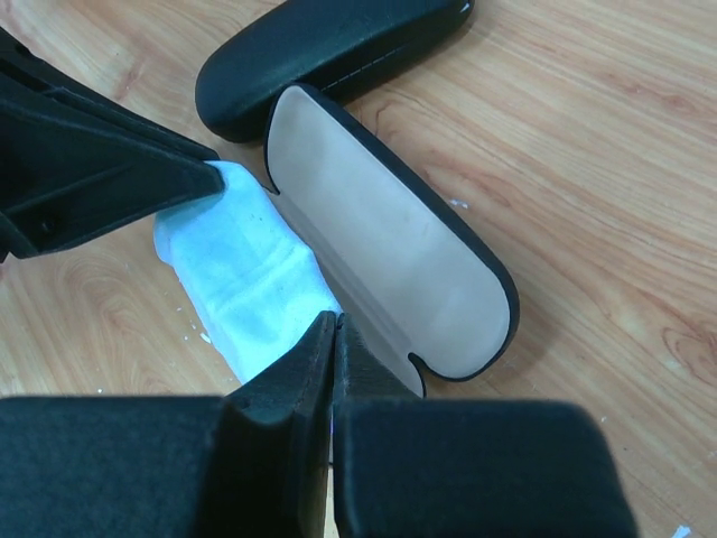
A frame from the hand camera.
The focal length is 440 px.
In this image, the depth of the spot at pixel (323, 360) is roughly 9.9 cm.
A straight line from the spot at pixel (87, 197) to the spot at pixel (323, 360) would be 14.1 cm long.
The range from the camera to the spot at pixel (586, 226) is 18.7 cm.
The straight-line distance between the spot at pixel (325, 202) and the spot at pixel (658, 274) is 14.8 cm.
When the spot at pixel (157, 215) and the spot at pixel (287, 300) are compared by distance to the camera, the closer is the spot at pixel (287, 300).
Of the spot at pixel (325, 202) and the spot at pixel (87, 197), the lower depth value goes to the spot at pixel (87, 197).
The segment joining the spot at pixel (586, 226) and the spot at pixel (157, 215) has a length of 19.3 cm.
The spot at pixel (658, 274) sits 17.3 cm from the camera.
